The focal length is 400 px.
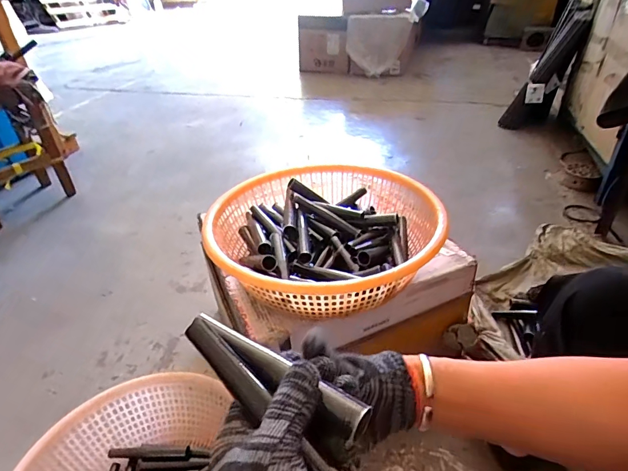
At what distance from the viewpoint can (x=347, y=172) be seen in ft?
2.81

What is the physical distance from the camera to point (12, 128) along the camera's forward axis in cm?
156.7

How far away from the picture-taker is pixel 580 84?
1705 mm

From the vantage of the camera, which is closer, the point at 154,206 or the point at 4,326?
the point at 4,326

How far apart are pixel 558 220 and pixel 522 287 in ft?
1.57

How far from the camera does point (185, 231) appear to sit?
1.42 meters

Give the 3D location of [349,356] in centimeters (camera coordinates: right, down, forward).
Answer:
(3.0, 10.0, 33.5)

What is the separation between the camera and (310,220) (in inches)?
30.81

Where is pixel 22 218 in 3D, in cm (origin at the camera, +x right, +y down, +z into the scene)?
(-108.4, -6.2, 153.8)

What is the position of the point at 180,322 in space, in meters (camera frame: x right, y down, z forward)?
(-0.343, 0.225, 1.053)

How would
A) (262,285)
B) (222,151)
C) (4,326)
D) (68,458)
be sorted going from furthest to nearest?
(222,151), (4,326), (68,458), (262,285)

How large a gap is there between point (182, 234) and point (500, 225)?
1098 mm

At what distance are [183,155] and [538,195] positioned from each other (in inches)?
58.17

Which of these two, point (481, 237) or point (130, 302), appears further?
point (481, 237)

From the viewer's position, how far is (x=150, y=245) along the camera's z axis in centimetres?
135.0

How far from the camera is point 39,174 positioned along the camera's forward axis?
66.29 inches

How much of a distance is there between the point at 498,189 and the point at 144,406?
136.9 centimetres

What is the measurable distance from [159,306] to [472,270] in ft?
2.67

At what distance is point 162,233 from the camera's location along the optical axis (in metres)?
1.42

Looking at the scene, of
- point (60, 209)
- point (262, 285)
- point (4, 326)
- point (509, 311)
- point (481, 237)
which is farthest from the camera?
point (60, 209)

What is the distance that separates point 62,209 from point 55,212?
0.03 metres

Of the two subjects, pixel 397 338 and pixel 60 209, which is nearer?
pixel 397 338

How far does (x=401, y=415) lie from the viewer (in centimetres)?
33.2
